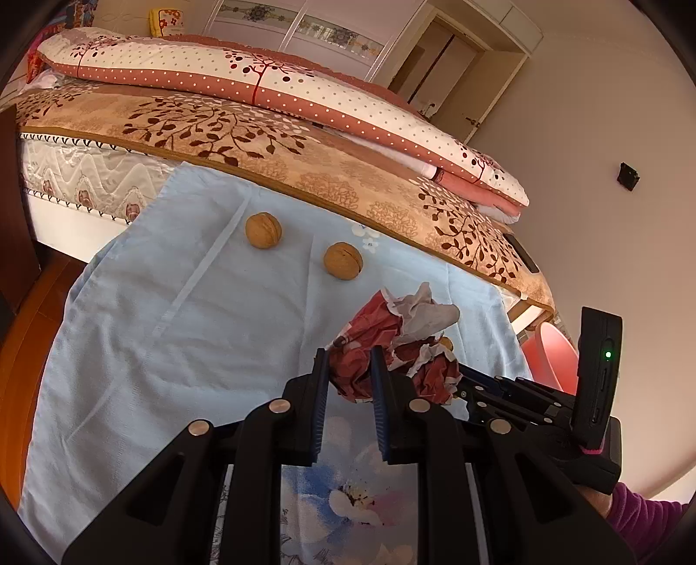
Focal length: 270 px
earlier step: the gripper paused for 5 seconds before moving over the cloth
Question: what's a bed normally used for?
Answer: it's normally used for sleeping or resting on.

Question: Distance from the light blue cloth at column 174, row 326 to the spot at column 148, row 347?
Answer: 2.6 cm

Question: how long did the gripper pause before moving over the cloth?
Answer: it paused for 5 seconds.

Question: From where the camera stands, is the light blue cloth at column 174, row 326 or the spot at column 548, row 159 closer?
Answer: the light blue cloth at column 174, row 326

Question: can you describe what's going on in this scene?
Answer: it's a bedroom with a bed covered in patterned bedding and a light blue cloth spread out in front of it. some walnuts and a crumpled red and white piece of material are on the cloth. black gripper jaws are in the foreground, and another black gripper device is held by someone in a purple sleeve on the right.

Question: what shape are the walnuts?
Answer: they're roundish, like little balls.

